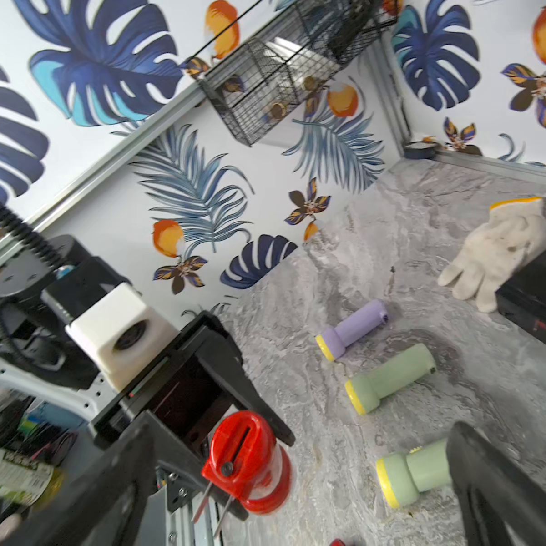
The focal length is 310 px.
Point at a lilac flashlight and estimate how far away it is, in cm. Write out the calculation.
Pixel: (336, 338)
Edges: (322, 350), (384, 304)
Size in pixels = √((384 - 322)² + (350 - 304)²) = 77 px
Physical size ≈ 12.1 cm
Distance from the camera = focal length · physical size / size in pixels = 310 · 12.1 / 77 = 48.7 cm
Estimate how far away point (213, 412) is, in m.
0.23
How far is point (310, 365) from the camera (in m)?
0.53
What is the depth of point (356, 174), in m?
0.84
